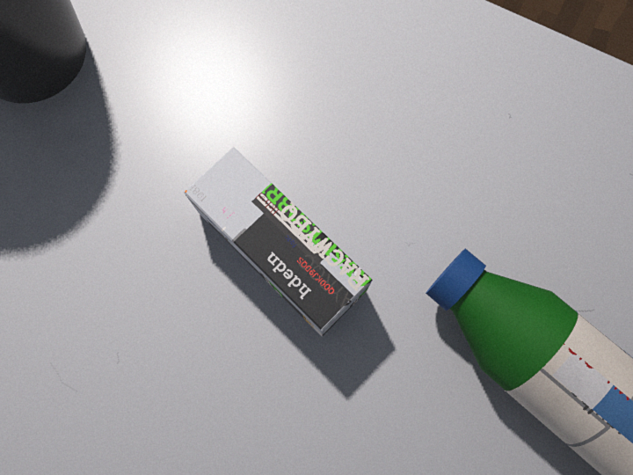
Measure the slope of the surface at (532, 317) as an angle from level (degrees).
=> 24
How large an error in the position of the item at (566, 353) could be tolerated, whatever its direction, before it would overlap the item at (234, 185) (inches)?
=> 1.1
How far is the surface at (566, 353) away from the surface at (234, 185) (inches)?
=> 6.8
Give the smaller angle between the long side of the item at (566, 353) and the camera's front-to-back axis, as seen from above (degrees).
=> 47
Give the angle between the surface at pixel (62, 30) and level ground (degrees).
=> 83
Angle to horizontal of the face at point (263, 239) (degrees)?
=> 0
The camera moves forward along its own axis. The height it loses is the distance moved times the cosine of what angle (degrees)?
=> 14
